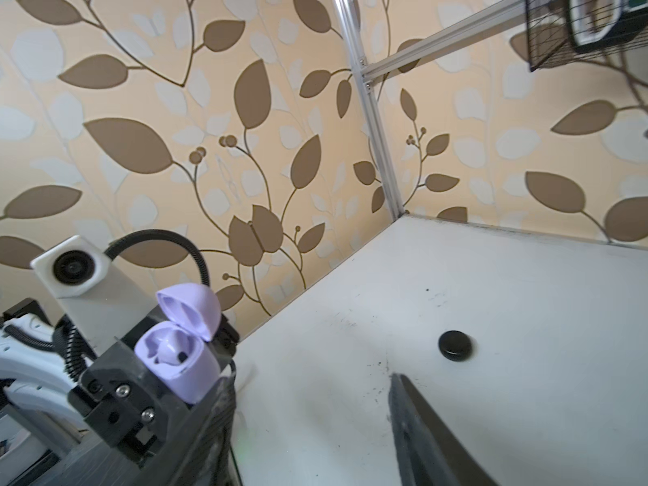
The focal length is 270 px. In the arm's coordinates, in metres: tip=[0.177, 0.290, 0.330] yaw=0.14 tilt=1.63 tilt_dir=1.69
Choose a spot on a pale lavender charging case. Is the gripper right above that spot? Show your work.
Pale lavender charging case: pixel (189, 304)
Where the gripper would land: below the image
Error right in the image ≈ -0.053 m
Error up in the image ≈ 0.043 m
Image right, in the arm's axes = (cos(yaw), sin(yaw)) = (cos(0.14), sin(0.14)) = (0.990, 0.140)
Image up, in the arm's axes = (-sin(yaw), cos(yaw)) = (-0.140, 0.990)
Move = error right * image right + error up * image up = -0.053 * (0.990, 0.140) + 0.043 * (-0.140, 0.990) = (-0.058, 0.035) m
Goal = tip + move = (0.177, 0.290) + (-0.058, 0.035) = (0.119, 0.325) m
Length of the move = sqrt((-0.058)^2 + 0.035^2) = 0.068 m
Lined up (within 0.02 m)? 0.068 >= 0.02, so no
